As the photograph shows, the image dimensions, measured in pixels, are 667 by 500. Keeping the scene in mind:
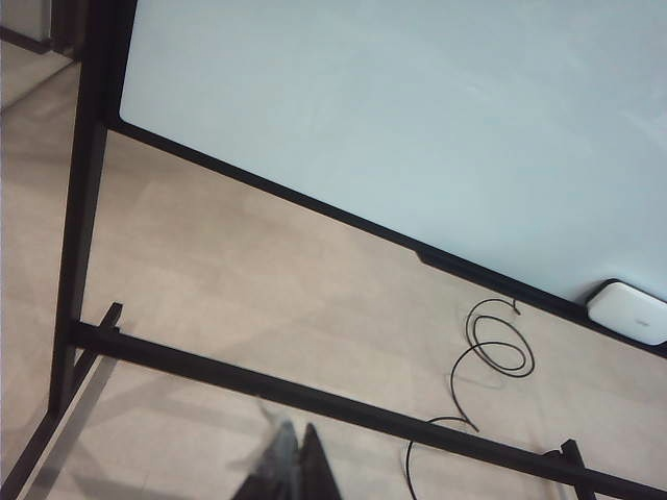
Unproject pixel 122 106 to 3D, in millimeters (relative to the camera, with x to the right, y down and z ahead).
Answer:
(-233, -153, 504)

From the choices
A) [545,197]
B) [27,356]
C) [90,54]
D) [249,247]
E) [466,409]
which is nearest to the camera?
[90,54]

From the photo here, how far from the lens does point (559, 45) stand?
0.445m

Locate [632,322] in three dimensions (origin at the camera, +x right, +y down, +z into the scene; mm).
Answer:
(373, 92, 613)

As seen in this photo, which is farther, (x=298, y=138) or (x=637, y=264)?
(x=637, y=264)

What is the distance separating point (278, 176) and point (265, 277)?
0.913 meters

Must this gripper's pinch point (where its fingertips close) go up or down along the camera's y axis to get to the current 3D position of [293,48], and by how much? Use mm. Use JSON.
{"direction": "up", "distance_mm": 234}

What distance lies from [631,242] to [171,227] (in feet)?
3.973

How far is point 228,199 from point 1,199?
0.639 metres

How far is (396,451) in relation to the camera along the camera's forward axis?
1167 mm

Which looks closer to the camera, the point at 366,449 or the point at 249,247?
the point at 366,449

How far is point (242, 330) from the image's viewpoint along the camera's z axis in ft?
4.089

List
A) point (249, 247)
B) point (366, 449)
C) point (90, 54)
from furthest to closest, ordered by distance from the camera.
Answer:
point (249, 247)
point (366, 449)
point (90, 54)

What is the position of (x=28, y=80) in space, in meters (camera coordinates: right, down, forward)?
(-1.106, -0.602, 1.671)

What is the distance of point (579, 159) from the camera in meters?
0.515

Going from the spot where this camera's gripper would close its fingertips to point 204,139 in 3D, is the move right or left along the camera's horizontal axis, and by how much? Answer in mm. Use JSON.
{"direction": "left", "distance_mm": 143}

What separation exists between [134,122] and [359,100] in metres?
0.244

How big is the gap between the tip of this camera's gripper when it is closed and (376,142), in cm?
45.0

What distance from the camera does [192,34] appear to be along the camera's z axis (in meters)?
0.457

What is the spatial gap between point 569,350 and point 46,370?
5.613 ft

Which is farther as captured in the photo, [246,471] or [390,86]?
[246,471]

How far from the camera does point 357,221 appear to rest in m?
0.580

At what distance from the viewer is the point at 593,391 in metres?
1.696

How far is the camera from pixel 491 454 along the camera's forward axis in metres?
0.857

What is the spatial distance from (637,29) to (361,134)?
0.272 metres

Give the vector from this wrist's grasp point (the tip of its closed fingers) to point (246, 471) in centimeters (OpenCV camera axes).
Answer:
(-18.9, 41.8, 88.9)

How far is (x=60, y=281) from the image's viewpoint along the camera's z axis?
2.089ft
